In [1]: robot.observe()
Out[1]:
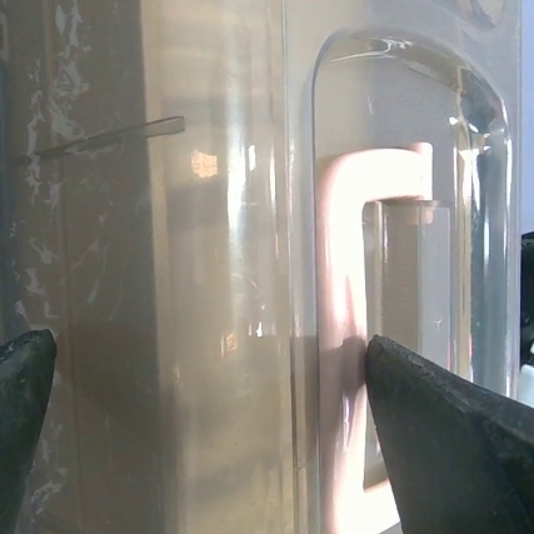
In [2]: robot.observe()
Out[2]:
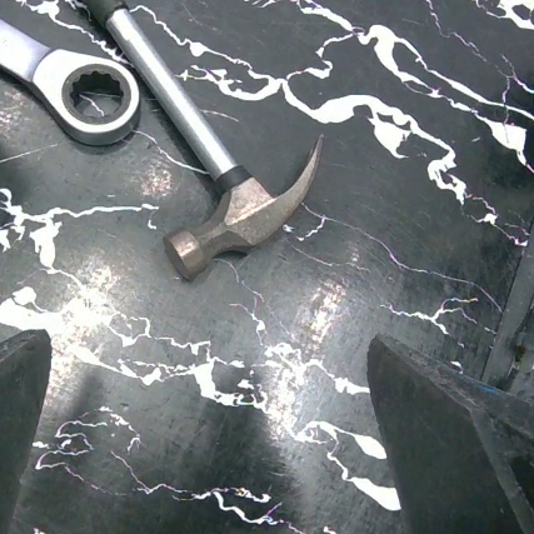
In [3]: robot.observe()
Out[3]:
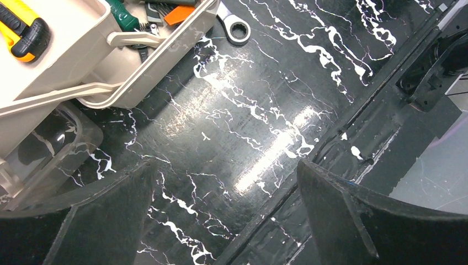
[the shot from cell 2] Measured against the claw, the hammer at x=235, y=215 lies right.
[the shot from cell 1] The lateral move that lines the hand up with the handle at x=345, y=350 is 0.04 meters right.
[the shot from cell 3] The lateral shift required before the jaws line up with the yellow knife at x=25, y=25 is 0.17 meters left.
